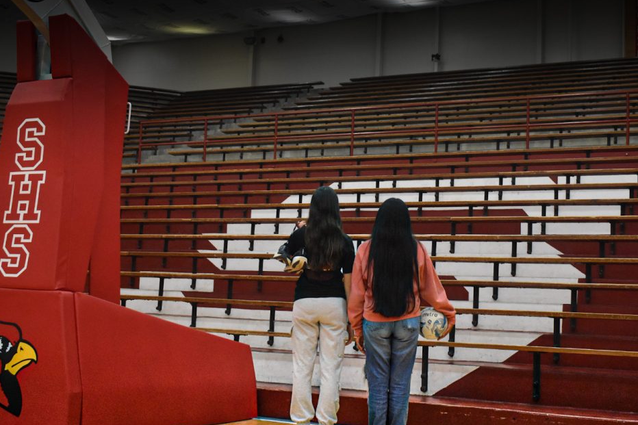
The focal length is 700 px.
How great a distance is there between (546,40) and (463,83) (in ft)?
8.50

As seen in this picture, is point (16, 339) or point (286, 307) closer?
point (16, 339)

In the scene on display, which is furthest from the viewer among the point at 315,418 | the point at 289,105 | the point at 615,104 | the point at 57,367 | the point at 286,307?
the point at 289,105

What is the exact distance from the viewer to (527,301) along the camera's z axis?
15.4 ft

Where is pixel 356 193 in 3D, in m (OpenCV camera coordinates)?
(0.35, -0.18, 6.62)

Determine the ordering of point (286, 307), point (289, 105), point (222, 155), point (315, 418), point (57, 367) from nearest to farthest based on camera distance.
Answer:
point (57, 367) → point (315, 418) → point (286, 307) → point (222, 155) → point (289, 105)

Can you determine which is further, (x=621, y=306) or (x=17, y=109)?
(x=621, y=306)

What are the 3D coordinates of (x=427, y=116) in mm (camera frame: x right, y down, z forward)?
(1528, -1359, 9814)

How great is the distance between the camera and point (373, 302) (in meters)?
3.13

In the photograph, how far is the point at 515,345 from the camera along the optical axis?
4.06m

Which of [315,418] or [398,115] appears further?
[398,115]

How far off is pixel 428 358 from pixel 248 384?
110 centimetres

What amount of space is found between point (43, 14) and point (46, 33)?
128 millimetres

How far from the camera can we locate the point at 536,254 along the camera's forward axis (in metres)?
5.19

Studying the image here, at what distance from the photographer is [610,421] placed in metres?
3.36

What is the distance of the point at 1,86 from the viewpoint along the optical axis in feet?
44.5

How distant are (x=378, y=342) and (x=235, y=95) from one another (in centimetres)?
1143

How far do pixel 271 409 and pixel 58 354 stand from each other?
4.56 ft

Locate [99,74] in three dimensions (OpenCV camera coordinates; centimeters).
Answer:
(-110, -69, 359)

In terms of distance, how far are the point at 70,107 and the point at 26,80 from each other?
1.43 ft

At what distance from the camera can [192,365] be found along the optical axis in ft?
12.0

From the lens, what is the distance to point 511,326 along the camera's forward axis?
4.46 m

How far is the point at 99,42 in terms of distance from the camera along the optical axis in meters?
4.34
